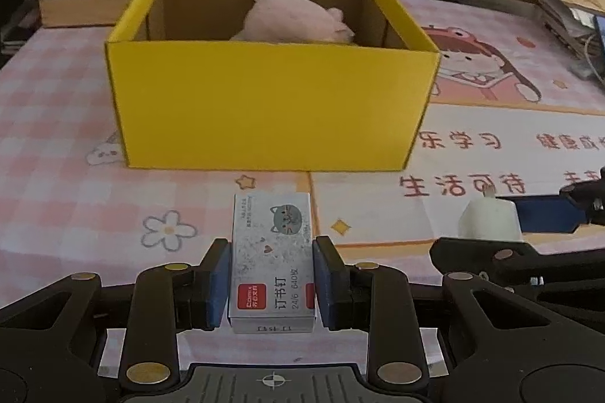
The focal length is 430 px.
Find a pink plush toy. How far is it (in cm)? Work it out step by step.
Position in the image: (292, 24)
Endpoints: (246, 14), (343, 21)
Span in the image = √((343 - 246)² + (21 - 14)²) = 97 px
Real span ≈ 9.9 cm
Depth = focal length × real span / span in the image = 430 × 9.9 / 97 = 43.9 cm
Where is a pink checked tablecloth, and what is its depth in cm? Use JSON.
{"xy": [33, 185], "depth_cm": 32.3}
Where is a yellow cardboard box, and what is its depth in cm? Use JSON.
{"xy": [274, 104], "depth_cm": 31.4}
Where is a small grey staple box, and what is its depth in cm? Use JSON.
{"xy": [272, 259], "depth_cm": 14.7}
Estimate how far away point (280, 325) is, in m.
0.135
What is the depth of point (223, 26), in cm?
49.2
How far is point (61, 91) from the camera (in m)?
0.429
